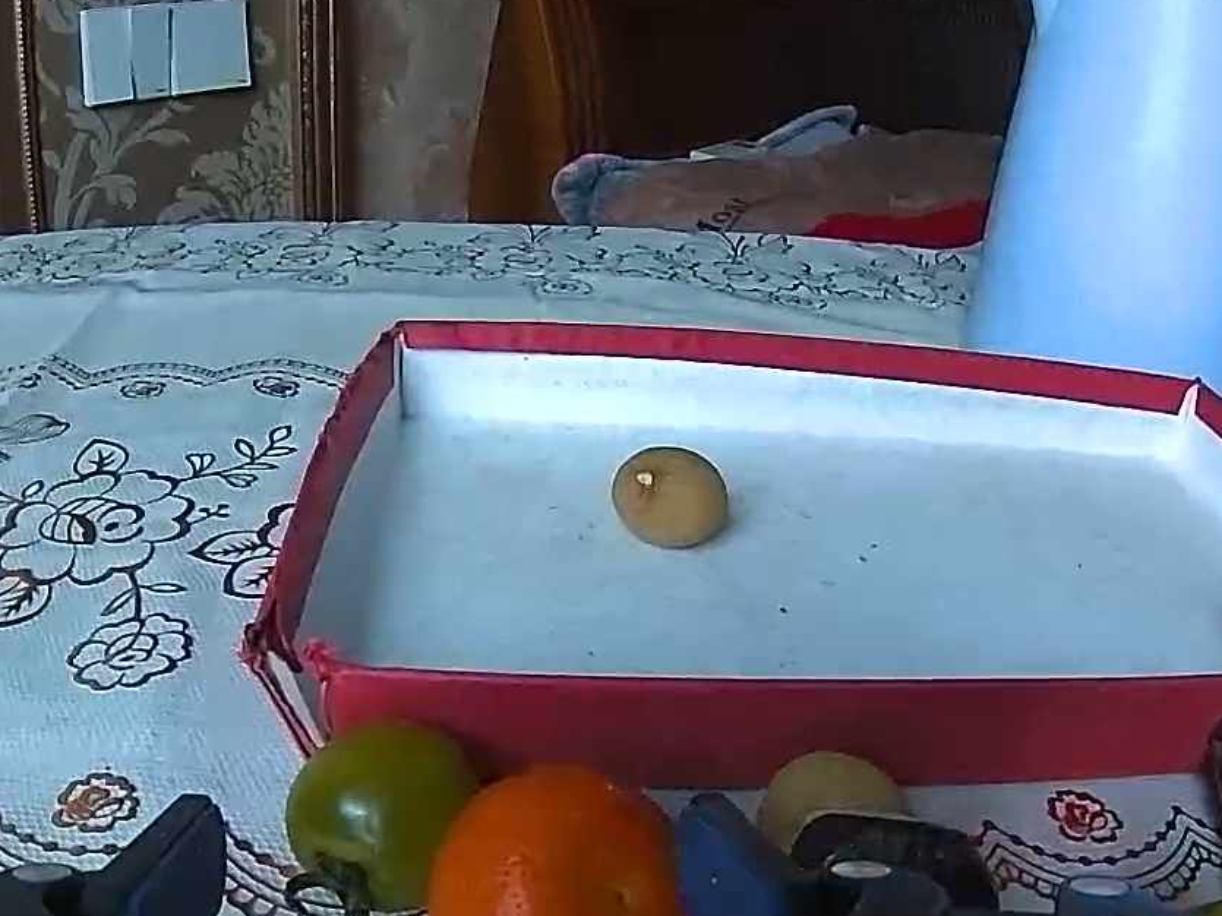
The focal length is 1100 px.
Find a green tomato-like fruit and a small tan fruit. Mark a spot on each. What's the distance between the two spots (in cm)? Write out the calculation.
Green tomato-like fruit: at (381, 811), depth: about 18.0 cm
Small tan fruit: at (671, 499), depth: about 29.6 cm
Gap in the image plane: about 9.2 cm
Depth gap = 29.6 - 18.0 = 11.6 cm
Distance = sqrt(gap in the image plane^2 + depth gap^2) = sqrt(9.2^2 + 11.6^2) = 14.8 cm
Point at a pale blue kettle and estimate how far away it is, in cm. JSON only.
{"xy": [1183, 152], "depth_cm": 35.4}
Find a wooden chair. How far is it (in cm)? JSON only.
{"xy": [685, 21], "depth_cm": 131.5}
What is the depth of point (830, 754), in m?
0.197
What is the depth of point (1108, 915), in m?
0.080
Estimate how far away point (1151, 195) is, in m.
0.367
